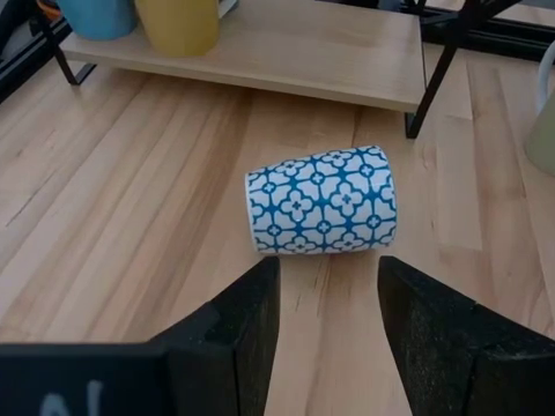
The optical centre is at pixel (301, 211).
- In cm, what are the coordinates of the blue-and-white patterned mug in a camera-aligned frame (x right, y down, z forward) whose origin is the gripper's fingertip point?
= (0.3, -3.0, 15.6)
